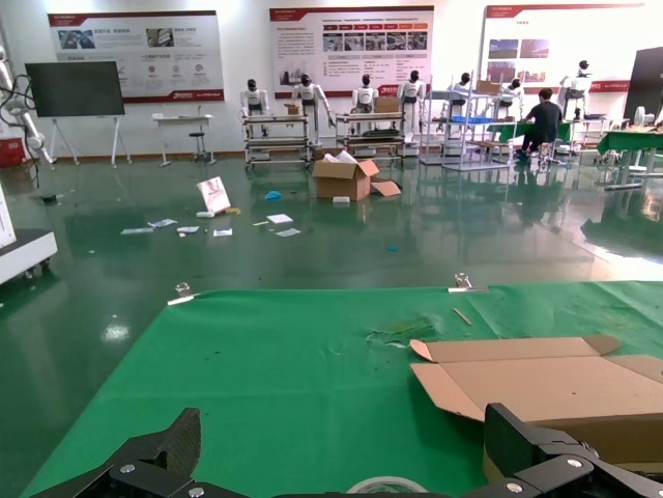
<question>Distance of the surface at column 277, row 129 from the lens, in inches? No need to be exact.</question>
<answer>Estimated at 222 in.</answer>
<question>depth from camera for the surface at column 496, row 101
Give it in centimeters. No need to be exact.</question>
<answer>I'd say 512 cm.</answer>
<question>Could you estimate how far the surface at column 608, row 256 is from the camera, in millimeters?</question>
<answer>The surface at column 608, row 256 sits about 2786 mm away.</answer>
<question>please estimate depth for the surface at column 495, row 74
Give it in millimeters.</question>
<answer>5753 mm or so.</answer>
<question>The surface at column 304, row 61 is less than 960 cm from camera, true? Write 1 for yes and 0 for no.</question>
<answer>1</answer>
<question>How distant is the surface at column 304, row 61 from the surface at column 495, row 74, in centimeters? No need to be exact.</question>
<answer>It's about 273 cm.</answer>
